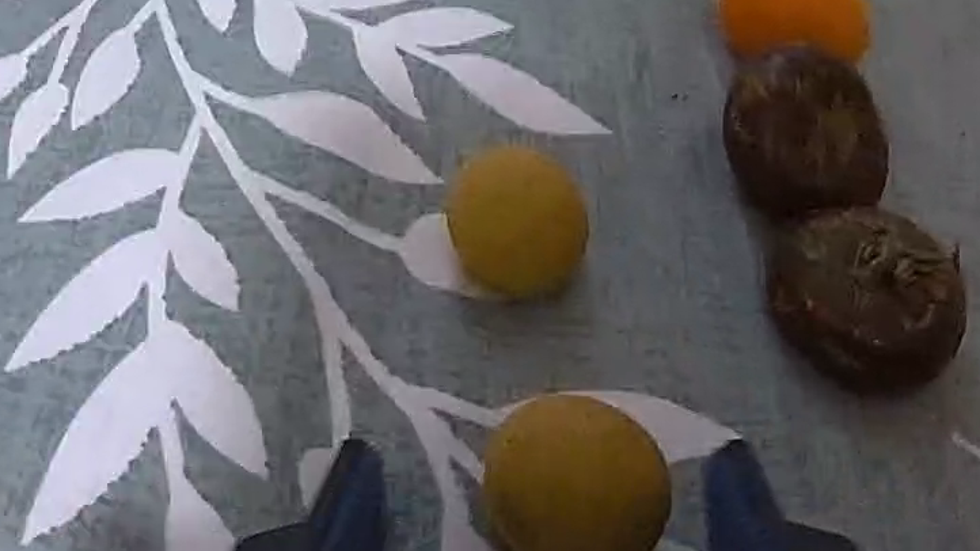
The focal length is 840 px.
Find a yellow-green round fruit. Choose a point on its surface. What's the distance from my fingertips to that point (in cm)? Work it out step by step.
Where the fingertips would meet: pixel (537, 473), depth ≈ 13.1 cm
Yellow-green round fruit: pixel (576, 487), depth ≈ 11.1 cm
Forward = object depth − fingertip depth = 11.1 − 13.1 = -2.0 cm
Right of the fingertips ≈ 0.5 cm
Down from the fingertips ≈ -0.3 cm
Distance = √(forward² + right² + down²) = √((-2.0)² + 0.5² + (-0.3)²) = 2.1 cm
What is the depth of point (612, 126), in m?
0.19
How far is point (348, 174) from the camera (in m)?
0.17
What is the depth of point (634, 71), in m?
0.21
